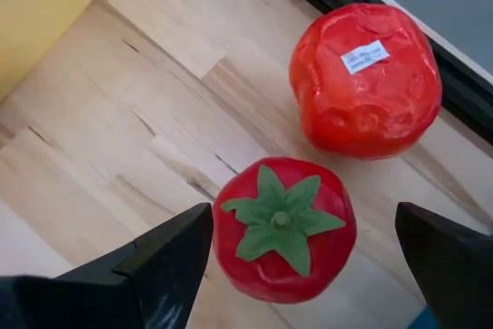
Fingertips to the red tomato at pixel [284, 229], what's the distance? roughly 0.4 inches
